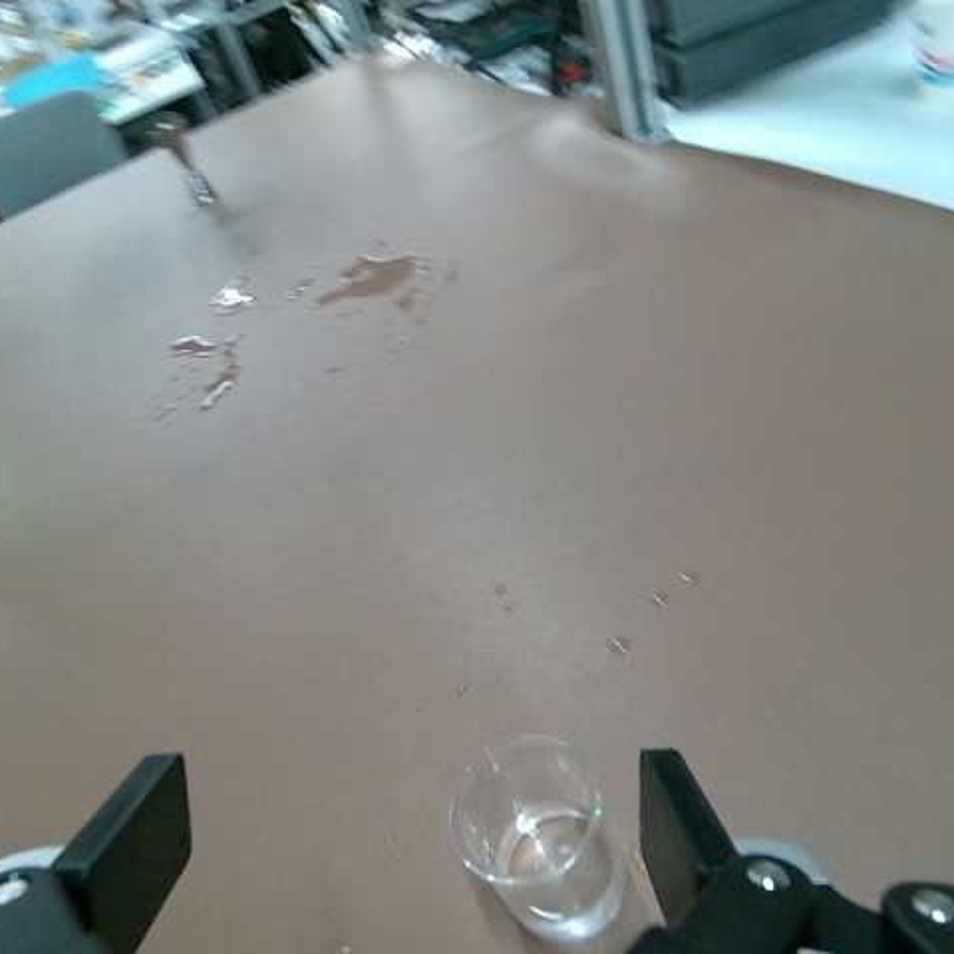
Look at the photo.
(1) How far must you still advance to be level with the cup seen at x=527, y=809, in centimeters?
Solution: 13 centimeters
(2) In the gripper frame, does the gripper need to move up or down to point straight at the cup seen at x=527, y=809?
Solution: down
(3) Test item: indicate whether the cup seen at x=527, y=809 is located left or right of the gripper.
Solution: right
